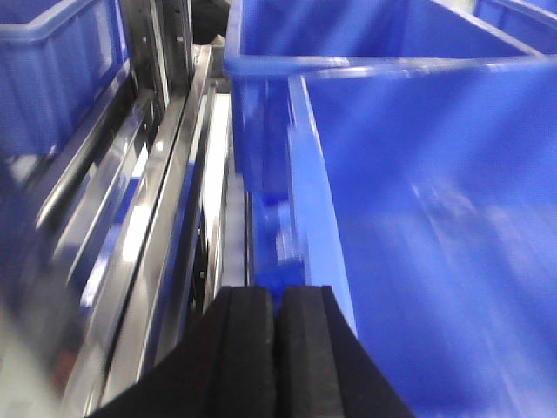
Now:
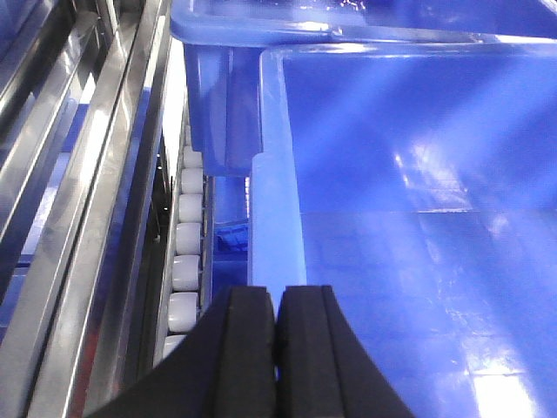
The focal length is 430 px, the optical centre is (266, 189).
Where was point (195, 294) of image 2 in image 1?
[244, 279]
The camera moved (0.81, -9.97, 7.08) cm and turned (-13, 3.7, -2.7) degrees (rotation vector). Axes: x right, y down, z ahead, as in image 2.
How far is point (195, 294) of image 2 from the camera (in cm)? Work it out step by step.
Same point in image 1: (244, 279)
Lens distortion: small
Corrected for the turn = (244, 279) rotated by (13, -3.7, 2.7) degrees = (215, 179)
Disparity in y = 179 - 294 = -115 px
Pixels from centre = 179 - 189 = -10 px
Depth = (focal length * move down - pixels from centre * move ahead) / disparity = (430 * (-9.97) - (-10) * 7.08) / (-115) = (-4287.1 - (-70.8)) / (-115) = -4216.3 / (-115) = 36.7 cm
